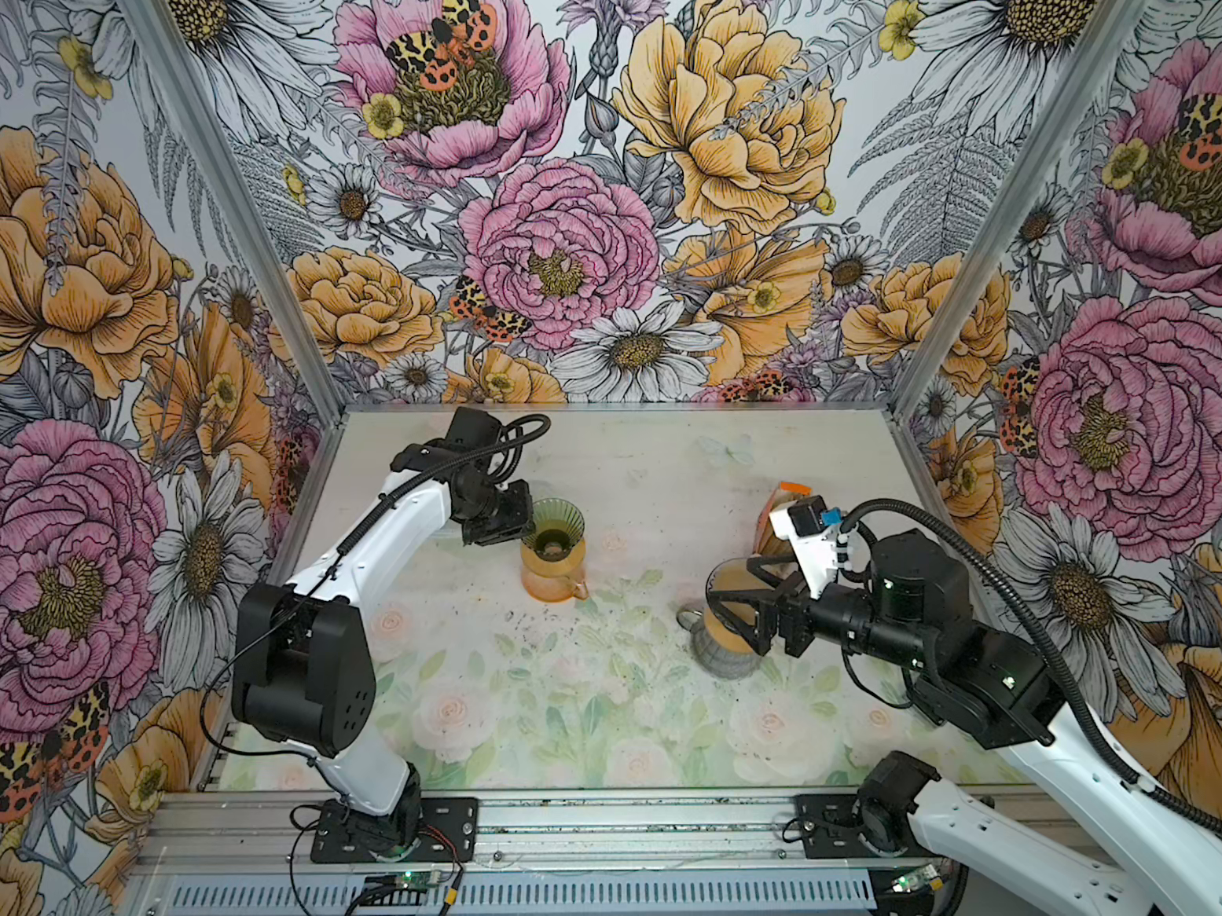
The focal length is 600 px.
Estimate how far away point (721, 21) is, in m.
0.79
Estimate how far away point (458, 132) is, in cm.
88.1
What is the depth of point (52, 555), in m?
0.62
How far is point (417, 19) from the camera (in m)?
0.78
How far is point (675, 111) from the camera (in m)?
0.86
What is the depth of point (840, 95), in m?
0.85
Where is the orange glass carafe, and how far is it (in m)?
(551, 589), 0.960 m
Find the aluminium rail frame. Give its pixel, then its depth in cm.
(725, 852), 74.1 cm
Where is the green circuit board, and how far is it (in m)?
(904, 883), 0.722 m
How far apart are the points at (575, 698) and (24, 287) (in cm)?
79.5
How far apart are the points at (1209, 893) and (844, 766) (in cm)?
43.1
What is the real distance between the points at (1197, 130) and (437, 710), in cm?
117.7
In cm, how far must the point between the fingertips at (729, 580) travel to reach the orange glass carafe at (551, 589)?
37.5
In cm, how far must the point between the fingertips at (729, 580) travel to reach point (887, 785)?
28.9
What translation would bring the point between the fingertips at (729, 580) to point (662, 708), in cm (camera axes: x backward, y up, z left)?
-18.7, -22.1, 5.4
